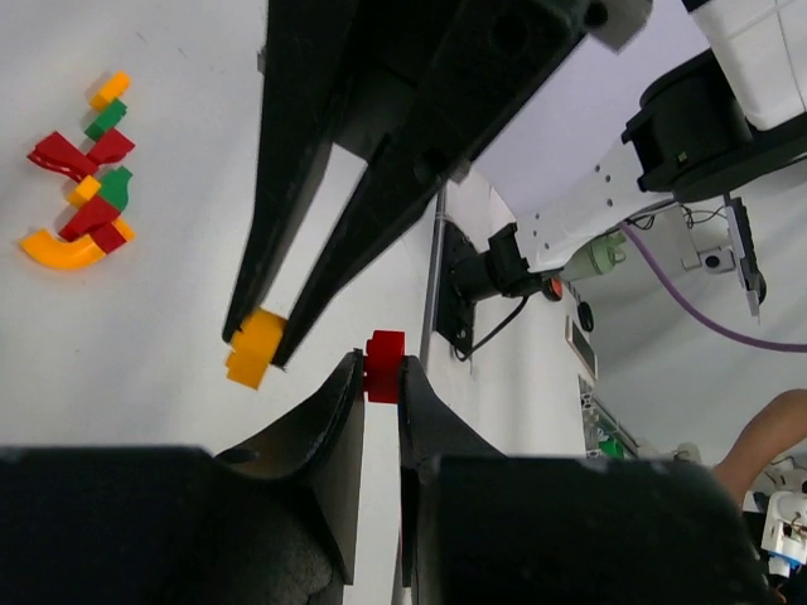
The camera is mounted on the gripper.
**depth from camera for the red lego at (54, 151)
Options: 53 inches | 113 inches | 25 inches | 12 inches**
12 inches

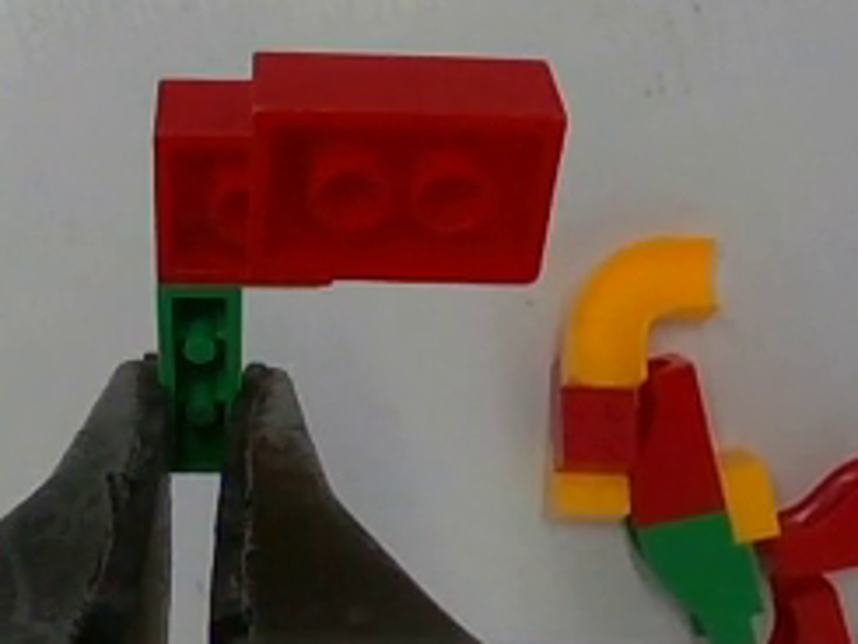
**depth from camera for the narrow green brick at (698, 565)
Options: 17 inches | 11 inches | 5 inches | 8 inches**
11 inches

